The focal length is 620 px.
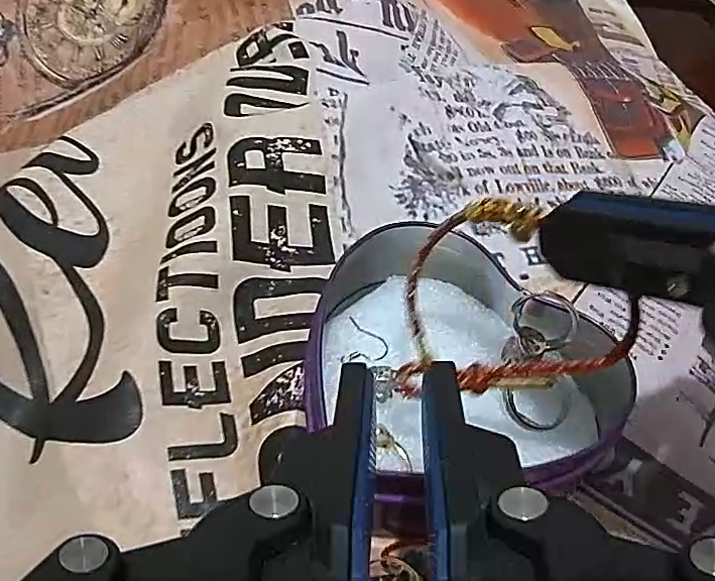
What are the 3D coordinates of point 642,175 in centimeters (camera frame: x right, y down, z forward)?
(14.8, -5.8, 29.2)

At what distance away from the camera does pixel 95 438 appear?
0.180m

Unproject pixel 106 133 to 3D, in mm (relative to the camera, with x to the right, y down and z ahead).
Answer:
(-127, -76, 285)

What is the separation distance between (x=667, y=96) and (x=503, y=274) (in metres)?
0.245

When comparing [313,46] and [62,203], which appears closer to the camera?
[62,203]

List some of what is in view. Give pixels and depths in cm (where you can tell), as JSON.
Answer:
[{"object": "bracelet", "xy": [429, 273]}, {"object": "bedspread", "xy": [19, 202], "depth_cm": 23.6}, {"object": "heart tin", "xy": [586, 455], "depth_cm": 15.4}]

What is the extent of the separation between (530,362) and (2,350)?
0.183 m

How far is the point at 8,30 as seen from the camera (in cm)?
39.3

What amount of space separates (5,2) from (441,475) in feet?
1.602

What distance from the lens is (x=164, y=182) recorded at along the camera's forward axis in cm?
25.9

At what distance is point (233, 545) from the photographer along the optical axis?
0.245ft

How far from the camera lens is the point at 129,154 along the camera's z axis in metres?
0.277

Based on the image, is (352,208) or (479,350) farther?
(352,208)

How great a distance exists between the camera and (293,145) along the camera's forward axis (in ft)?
0.836

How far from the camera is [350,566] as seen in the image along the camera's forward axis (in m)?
0.075

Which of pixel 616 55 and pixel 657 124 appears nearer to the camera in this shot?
pixel 657 124

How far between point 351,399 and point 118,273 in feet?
0.512

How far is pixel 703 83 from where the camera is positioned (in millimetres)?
1574
